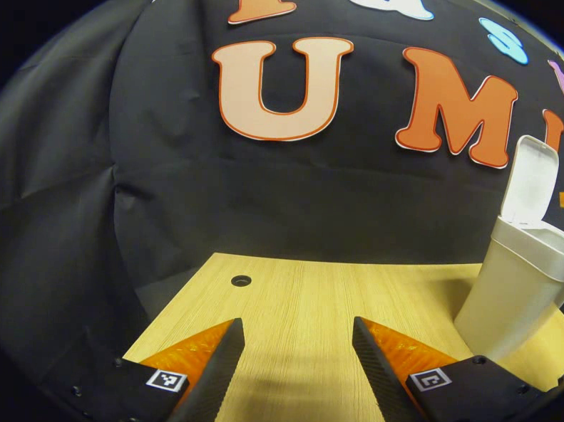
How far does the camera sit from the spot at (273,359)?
33.0 cm
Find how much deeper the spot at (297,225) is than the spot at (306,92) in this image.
15.4 cm
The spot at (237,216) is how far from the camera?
61.9 cm
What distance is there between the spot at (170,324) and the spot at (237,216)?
36.2 cm
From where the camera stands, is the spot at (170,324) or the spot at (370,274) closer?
the spot at (170,324)
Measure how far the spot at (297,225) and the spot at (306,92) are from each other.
38.5 cm
